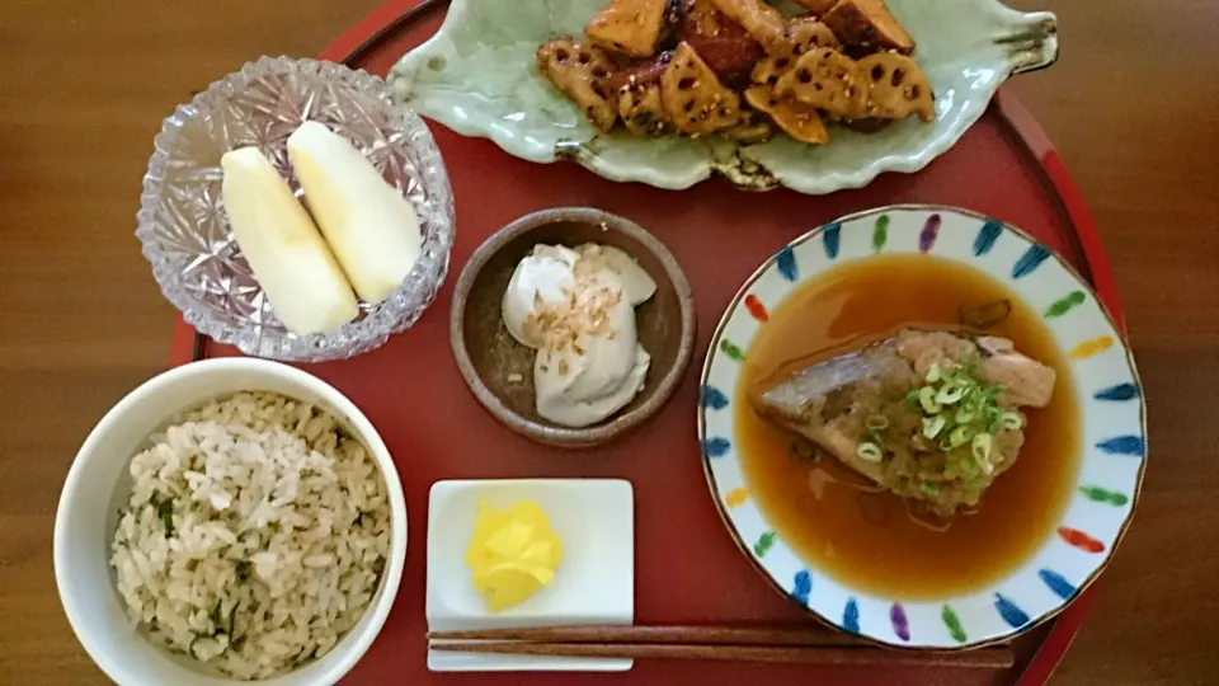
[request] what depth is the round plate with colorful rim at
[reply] 50 cm
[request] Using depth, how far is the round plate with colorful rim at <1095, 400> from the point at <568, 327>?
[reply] 20 cm
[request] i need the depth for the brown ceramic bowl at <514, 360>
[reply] 52 cm
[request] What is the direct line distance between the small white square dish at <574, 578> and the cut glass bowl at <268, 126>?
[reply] 22 cm
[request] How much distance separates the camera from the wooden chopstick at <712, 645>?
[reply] 50 cm
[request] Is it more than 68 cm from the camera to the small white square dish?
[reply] No
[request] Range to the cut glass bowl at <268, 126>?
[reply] 54 cm
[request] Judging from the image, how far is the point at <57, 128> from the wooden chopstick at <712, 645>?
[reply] 37 cm
